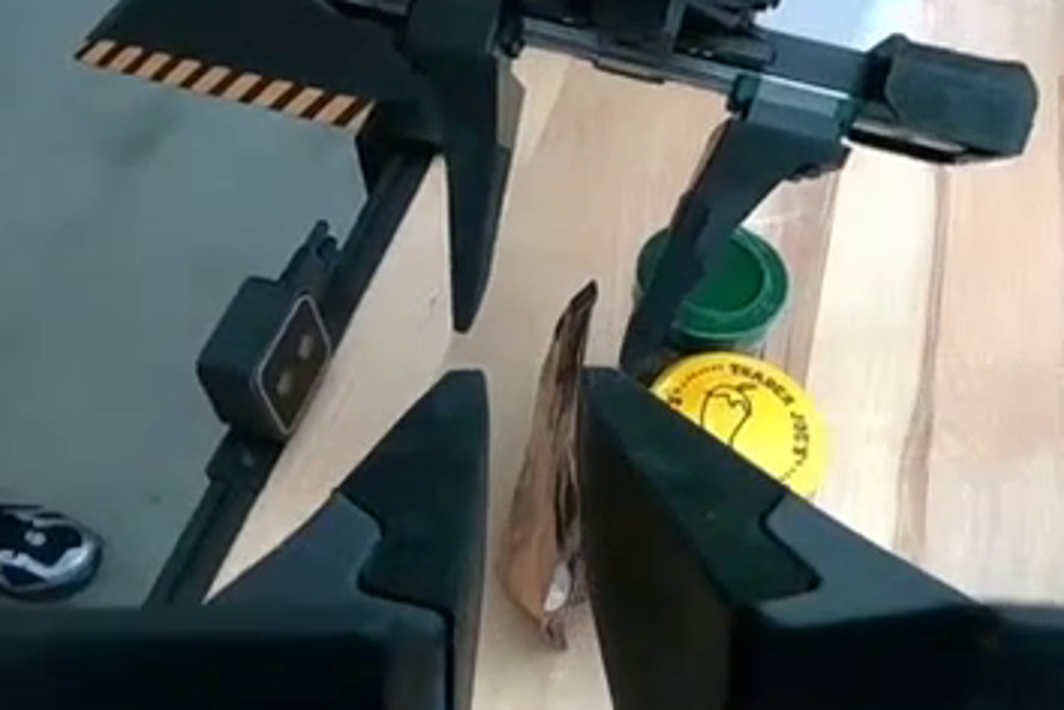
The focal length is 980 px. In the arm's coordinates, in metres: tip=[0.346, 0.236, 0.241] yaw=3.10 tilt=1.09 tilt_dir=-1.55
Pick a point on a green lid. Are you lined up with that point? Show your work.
Green lid: at (734, 305)
Going straight down, the gripper lands: below the picture
Error right in the picture: about 0.059 m
Error up in the picture: about 0.116 m
Picture right, in the arm's axes = (cos(yaw), sin(yaw)) = (cos(3.10), sin(3.10)) = (-0.999, 0.042)
Picture up, in the arm's axes = (-sin(yaw), cos(yaw)) = (-0.042, -0.999)
Move = error right * picture right + error up * picture up = 0.059 * (-0.999, 0.042) + 0.116 * (-0.042, -0.999) = (-0.064, -0.113) m
New position = tip + move = (0.346, 0.236) + (-0.064, -0.113) = (0.282, 0.123) m
Distance to move = sqrt((-0.064)^2 + (-0.113)^2) = 0.130 m
Lined up (within 0.02 m)? 0.130 >= 0.02, so no
